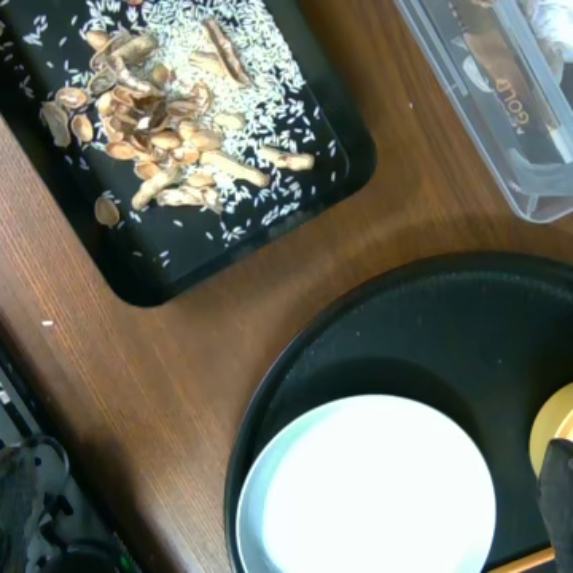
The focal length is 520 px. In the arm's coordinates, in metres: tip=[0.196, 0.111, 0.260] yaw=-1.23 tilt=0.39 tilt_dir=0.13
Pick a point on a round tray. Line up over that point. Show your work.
Round tray: pixel (420, 319)
Going straight down, the gripper lands at: (261, 306)
Offset right in the image ≈ 0.116 m
Offset up in the image ≈ -0.009 m
Image right, in the arm's axes = (cos(yaw), sin(yaw)) = (cos(-1.23), sin(-1.23)) = (0.334, -0.942)
Image up, in the arm's axes = (-sin(yaw), cos(yaw)) = (0.942, 0.334)
Move = offset right * image right + offset up * image up = 0.116 * (0.334, -0.942) + (-0.009) * (0.942, 0.334) = (0.030, -0.112) m
Target = tip + move = (0.196, 0.111) + (0.030, -0.112) = (0.226, -0.001) m
Distance to move = sqrt(0.030^2 + (-0.112)^2) = 0.116 m
Lined up before moving (within 0.02 m)? 0.116 >= 0.02, so no
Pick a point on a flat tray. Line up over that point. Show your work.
Flat tray: pixel (78, 167)
Going straight down, the gripper lands at: (261, 306)
Offset right in the image ≈ -0.121 m
Offset up in the image ≈ 0.094 m
Image right, in the arm's axes = (cos(yaw), sin(yaw)) = (cos(-1.23), sin(-1.23)) = (0.334, -0.942)
Image up, in the arm's axes = (-sin(yaw), cos(yaw)) = (0.942, 0.334)
Move = offset right * image right + offset up * image up = -0.121 * (0.334, -0.942) + 0.094 * (0.942, 0.334) = (0.048, 0.145) m
Target = tip + move = (0.196, 0.111) + (0.048, 0.145) = (0.244, 0.256) m
Distance to move = sqrt(0.048^2 + 0.145^2) = 0.153 m
Lined up before moving (within 0.02 m)? 0.153 >= 0.02, so no
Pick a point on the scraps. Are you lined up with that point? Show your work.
Scraps: pixel (166, 120)
Going straight down, the gripper lands at: (261, 306)
Offset right in the image ≈ -0.063 m
Offset up in the image ≈ 0.125 m
Image right, in the arm's axes = (cos(yaw), sin(yaw)) = (cos(-1.23), sin(-1.23)) = (0.334, -0.942)
Image up, in the arm's axes = (-sin(yaw), cos(yaw)) = (0.942, 0.334)
Move = offset right * image right + offset up * image up = -0.063 * (0.334, -0.942) + 0.125 * (0.942, 0.334) = (0.097, 0.101) m
Target = tip + move = (0.196, 0.111) + (0.097, 0.101) = (0.293, 0.212) m
Distance to move = sqrt(0.097^2 + 0.101^2) = 0.140 m
Lined up (within 0.02 m)? 0.140 >= 0.02, so no
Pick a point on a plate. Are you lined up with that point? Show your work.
Plate: pixel (365, 486)
Going straight down, the gripper lands at: (261, 306)
Offset right in the image ≈ 0.078 m
Offset up in the image ≈ -0.134 m
Image right, in the arm's axes = (cos(yaw), sin(yaw)) = (cos(-1.23), sin(-1.23)) = (0.334, -0.942)
Image up, in the arm's axes = (-sin(yaw), cos(yaw)) = (0.942, 0.334)
Move = offset right * image right + offset up * image up = 0.078 * (0.334, -0.942) + (-0.134) * (0.942, 0.334) = (-0.100, -0.118) m
Target = tip + move = (0.196, 0.111) + (-0.100, -0.118) = (0.096, -0.007) m
Distance to move = sqrt((-0.100)^2 + (-0.118)^2) = 0.155 m
Lined up (within 0.02 m)? 0.155 >= 0.02, so no
